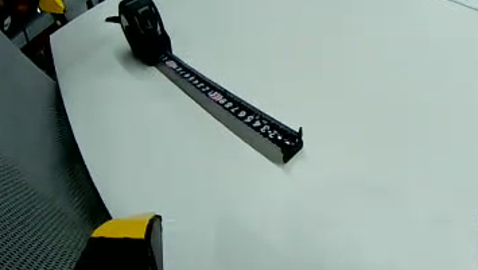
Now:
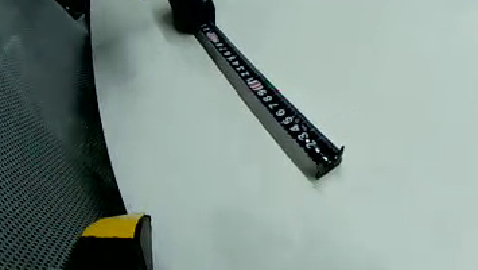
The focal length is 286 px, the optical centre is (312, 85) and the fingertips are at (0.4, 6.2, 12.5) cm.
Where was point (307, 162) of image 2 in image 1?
[273, 151]
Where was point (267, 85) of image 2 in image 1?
[226, 94]
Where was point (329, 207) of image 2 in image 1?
[300, 186]
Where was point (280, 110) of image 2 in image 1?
[241, 111]
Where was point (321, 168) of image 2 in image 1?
[286, 152]
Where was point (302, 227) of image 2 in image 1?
[279, 212]
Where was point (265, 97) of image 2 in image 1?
[227, 104]
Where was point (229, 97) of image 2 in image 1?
[195, 113]
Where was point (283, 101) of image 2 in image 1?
[242, 104]
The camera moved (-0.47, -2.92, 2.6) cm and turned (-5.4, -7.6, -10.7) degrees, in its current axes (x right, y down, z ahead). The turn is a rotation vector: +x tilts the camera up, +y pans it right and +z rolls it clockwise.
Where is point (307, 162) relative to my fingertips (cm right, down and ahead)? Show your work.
Same point in image 1: (273, 151)
Lens distortion: small
Corrected for the turn = (273, 151) rotated by (5.4, 7.6, 10.7) degrees = (303, 118)
Disparity in y = 118 − 162 = -44 px
Pixels from centre = 118 − 85 = 33 px
Depth = (focal length × move down − pixels from centre × move ahead) / disparity = (286 × (-2.92) − 33 × 2.6) / (-44) = (-835.12 − 85.8) / (-44) = -920.92 / (-44) = 20.9 cm
Right of the camera = (x − centre x) × depth / focal length = (307 − 312) × 20.9 / 286 = -0.4 cm
Down from the camera = (y − centre y) × depth / focal length = (162 − 85) × 20.9 / 286 = 5.6 cm
Offset = (right, down, depth) − fingertips = (-0.4, 5.6, 20.9) − (0.4, 6.2, 12.5) = (-0.8, -0.6, 8.4) cm
Between the fingers? no
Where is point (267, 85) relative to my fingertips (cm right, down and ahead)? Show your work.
Same point in image 1: (226, 94)
Lens distortion: small
Corrected for the turn = (226, 94) rotated by (5.4, 7.6, 10.7) degrees = (268, 55)
Disparity in y = 55 − 85 = -30 px
Pixels from centre = 55 − 85 = -30 px
Depth = (focal length × move down − pixels from centre × move ahead) / disparity = (286 × (-2.92) − (-30) × 2.6) / (-30) = (-835.12 − (-78)) / (-30) = -757.12 / (-30) = 25.2 cm
Right of the camera = (x − centre x) × depth / focal length = (267 − 312) × 25.2 / 286 = -4.0 cm
Down from the camera = (y − centre y) × depth / focal length = (85 − 85) × 25.2 / 286 = 0.0 cm
Offset = (right, down, depth) − fingertips = (-4.0, 0.0, 25.2) − (0.4, 6.2, 12.5) = (-4.4, -6.2, 12.7) cm
Between the fingers? no
